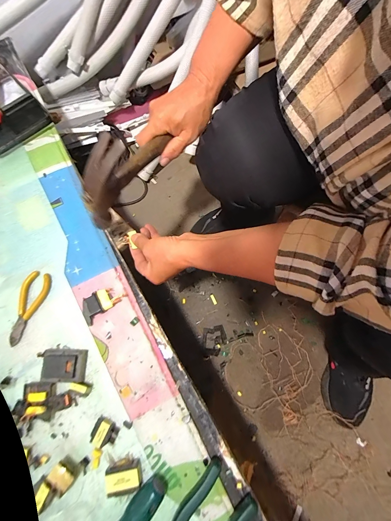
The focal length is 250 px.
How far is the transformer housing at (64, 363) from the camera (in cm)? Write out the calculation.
Edge pixels: (42, 365), (86, 365)
Real span across the view ~ 6.0 cm
Span in pixels = 86 - 42 = 44 px
Distance from the camera = focal length * real span / span in pixels = 250 * 6.0 / 44 = 34.1 cm
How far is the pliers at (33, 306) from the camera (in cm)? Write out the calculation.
Edge pixels: (50, 275), (9, 344)
Real span across the view ~ 11.9 cm
Span in pixels = sqrt((50 - 9)**2 + (344 - 275)**2) = 80 px
Distance from the camera = focal length * real span / span in pixels = 250 * 11.9 / 80 = 37.2 cm
